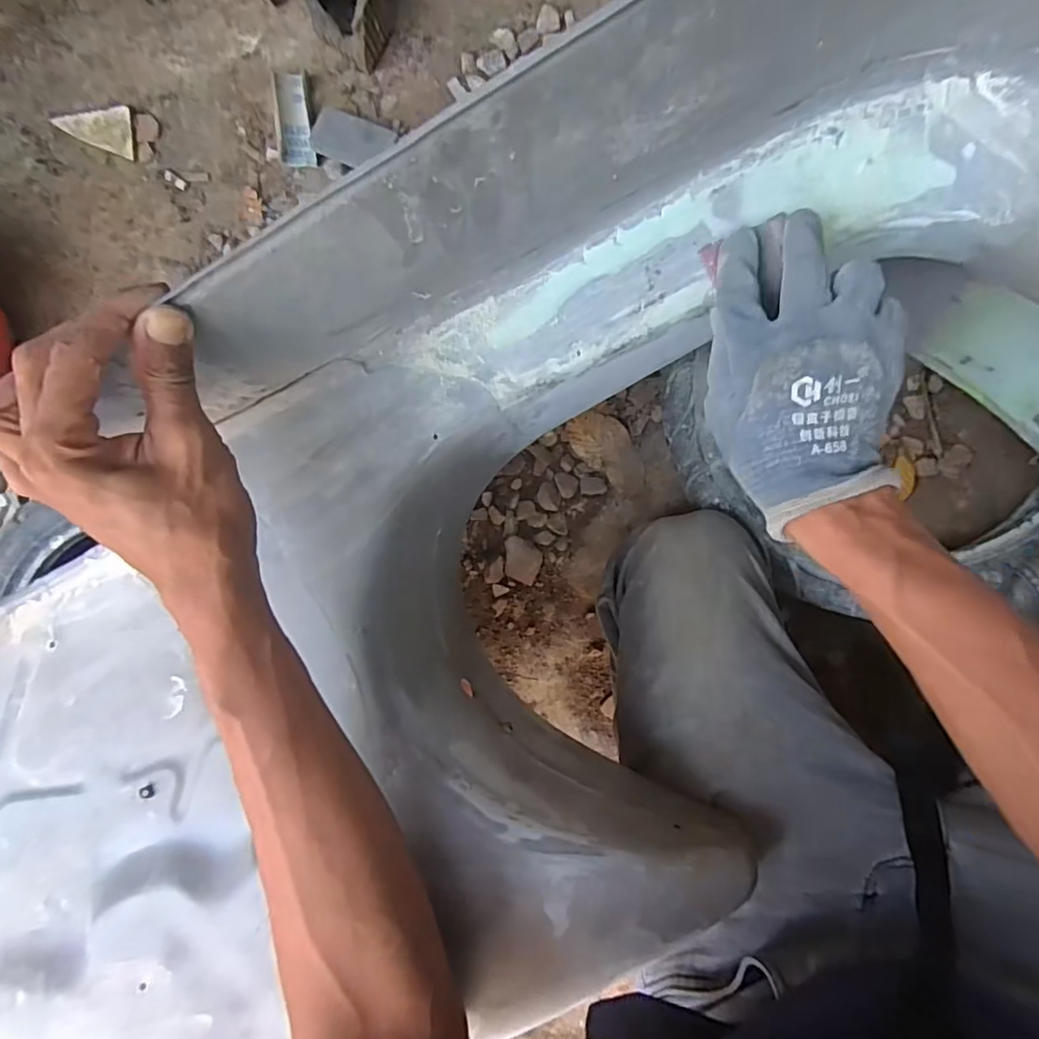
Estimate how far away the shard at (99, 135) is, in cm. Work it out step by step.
Opposite edges: (50, 123), (133, 123)
Physical size ~ 10.6 cm
Apparent size = 133 - 50 = 83 px
Focal length ~ 580 px
Distance = focal length * physical size / apparent size = 580 * 10.6 / 83 = 74.1 cm
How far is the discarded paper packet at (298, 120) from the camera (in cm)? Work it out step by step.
Opposite edges: (290, 71), (299, 168)
Physical size ~ 12.2 cm
Apparent size = sqrt((299 - 290)**2 + (168 - 71)**2) = 97 px
Distance = focal length * physical size / apparent size = 580 * 12.2 / 97 = 72.9 cm
